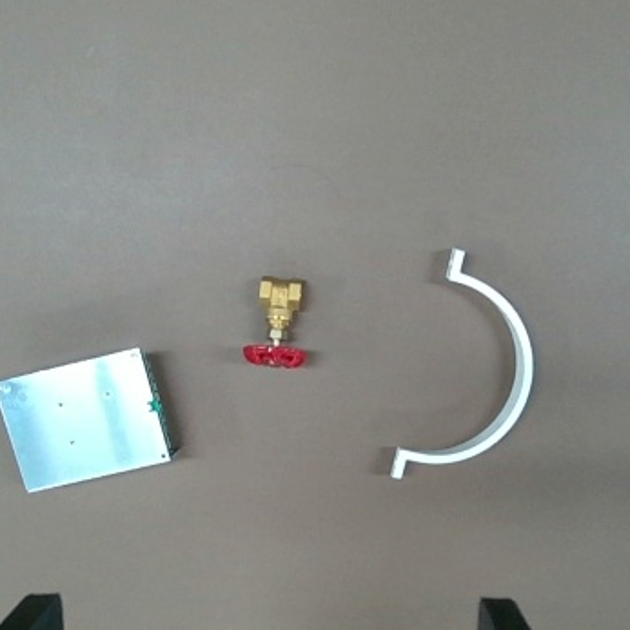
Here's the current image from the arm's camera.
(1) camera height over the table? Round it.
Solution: ~60 cm.
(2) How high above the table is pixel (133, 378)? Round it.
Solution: ~4 cm.
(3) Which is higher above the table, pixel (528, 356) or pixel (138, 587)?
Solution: Pixel (528, 356).
